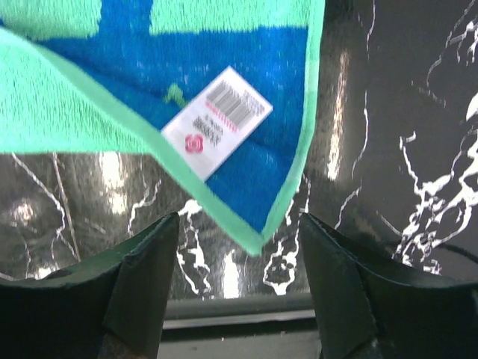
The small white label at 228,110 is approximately 32 millimetres in width.
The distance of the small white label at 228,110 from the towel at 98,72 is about 66 millimetres.
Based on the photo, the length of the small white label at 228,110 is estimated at 51 millimetres.
